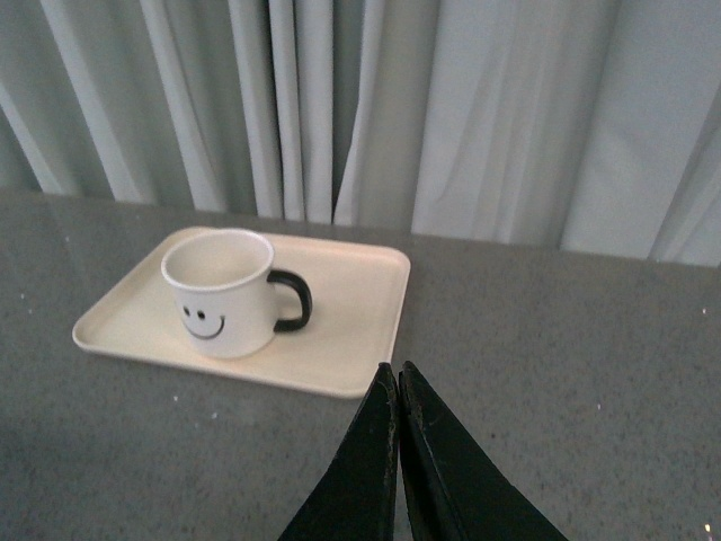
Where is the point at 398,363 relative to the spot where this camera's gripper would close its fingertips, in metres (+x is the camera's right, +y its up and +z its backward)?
(0.026, -0.057, -0.308)

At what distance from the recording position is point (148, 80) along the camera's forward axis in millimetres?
588

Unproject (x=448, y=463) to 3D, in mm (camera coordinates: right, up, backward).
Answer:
(13, -29, -68)

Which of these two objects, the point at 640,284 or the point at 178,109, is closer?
the point at 640,284

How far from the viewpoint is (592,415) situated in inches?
14.23

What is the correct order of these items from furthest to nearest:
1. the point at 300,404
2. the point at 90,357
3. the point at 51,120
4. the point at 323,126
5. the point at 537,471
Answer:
the point at 51,120
the point at 323,126
the point at 90,357
the point at 300,404
the point at 537,471

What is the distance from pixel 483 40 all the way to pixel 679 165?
241 mm

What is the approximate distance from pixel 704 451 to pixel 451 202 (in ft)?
1.147

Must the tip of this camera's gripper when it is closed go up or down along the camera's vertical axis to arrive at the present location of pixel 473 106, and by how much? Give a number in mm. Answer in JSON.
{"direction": "up", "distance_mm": 203}

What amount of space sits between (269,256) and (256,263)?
0.039m

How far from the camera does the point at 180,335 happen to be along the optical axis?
43.9 cm

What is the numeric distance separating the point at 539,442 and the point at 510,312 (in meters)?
0.158

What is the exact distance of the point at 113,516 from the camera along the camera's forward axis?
0.296 meters

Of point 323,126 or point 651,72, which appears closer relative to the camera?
point 651,72

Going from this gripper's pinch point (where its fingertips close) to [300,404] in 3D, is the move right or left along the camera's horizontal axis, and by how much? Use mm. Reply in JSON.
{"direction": "left", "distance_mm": 58}

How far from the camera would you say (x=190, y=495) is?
0.308 meters

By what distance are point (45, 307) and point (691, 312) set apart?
27.12 inches

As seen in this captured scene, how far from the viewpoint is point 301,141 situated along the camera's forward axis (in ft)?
1.845

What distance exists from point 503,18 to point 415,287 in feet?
0.919

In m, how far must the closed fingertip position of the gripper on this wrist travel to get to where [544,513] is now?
0.265

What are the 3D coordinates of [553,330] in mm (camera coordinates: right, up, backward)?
(193, -55, -447)

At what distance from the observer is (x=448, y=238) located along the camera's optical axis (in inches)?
23.54

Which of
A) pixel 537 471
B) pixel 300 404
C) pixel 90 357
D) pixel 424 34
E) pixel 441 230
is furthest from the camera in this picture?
pixel 441 230

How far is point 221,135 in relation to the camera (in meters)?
0.609

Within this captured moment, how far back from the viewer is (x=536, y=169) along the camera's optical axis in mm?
533

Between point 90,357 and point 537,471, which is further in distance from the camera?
point 90,357

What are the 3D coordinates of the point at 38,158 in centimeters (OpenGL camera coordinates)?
(-49.2, 18.0, -67.9)
